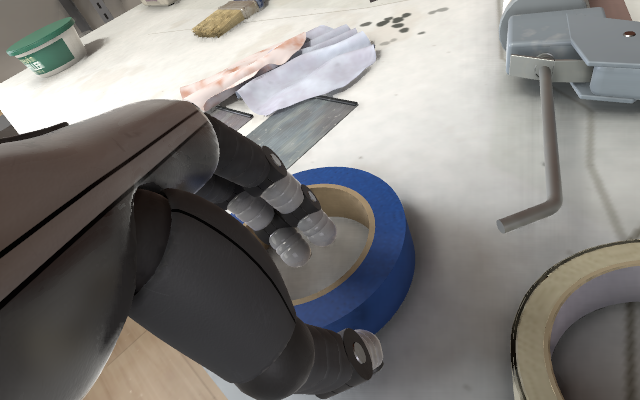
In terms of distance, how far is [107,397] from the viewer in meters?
1.170

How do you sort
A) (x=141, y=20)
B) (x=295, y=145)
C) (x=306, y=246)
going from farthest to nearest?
(x=141, y=20) → (x=295, y=145) → (x=306, y=246)

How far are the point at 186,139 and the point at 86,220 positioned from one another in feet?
0.155

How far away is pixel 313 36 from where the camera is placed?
1.565 feet

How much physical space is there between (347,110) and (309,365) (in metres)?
0.265

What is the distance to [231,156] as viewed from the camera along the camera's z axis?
14.6 centimetres

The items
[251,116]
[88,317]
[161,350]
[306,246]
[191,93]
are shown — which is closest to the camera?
[88,317]

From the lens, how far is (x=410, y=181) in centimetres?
25.8

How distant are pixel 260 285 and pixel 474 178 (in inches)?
7.25

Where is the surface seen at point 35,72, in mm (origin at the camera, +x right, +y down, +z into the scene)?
(-540, -242, 796)

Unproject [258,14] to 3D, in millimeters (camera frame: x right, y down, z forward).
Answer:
(-92, -279, 631)

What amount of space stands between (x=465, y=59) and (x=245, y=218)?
0.804 ft

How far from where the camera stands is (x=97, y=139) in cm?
8.3

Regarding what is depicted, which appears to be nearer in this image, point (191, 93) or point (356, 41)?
point (356, 41)

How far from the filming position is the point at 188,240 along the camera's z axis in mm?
82

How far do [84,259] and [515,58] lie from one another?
0.866 ft

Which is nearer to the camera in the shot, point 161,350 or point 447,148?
point 447,148

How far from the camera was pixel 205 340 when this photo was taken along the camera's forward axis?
0.087m

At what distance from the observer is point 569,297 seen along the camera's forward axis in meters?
0.151

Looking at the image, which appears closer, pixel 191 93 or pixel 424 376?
pixel 424 376

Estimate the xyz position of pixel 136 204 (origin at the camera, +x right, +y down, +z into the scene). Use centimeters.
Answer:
(-3.5, 0.1, 8.1)

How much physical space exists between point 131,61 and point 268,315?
0.704 m

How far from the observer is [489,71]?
12.40 inches
